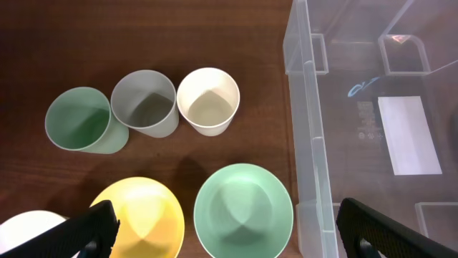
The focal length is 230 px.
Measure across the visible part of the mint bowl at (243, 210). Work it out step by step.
Real span ≈ 12.3 cm
Edge pixels: (194, 210), (293, 210)
Span in pixels = 293 − 194 = 99 px
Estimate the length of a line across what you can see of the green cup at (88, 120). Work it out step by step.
Real span ≈ 7.9 cm
Edge pixels: (45, 120), (117, 120)
Span in pixels = 117 − 45 = 72 px
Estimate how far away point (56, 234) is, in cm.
6.5
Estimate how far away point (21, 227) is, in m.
0.28
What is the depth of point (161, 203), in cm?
32.1
